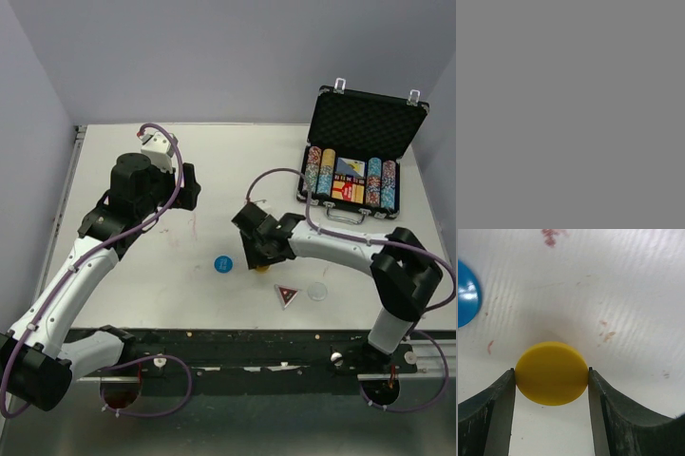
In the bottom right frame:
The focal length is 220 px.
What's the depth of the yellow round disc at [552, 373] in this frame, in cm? About 14.5 cm from the camera.
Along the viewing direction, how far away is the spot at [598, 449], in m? 0.108 m from the camera.
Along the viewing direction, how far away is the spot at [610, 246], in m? I'd estimate 0.138 m.
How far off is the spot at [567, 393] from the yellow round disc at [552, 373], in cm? It's about 1.9 cm.
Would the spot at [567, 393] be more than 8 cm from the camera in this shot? yes
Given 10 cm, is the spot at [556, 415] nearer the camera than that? no
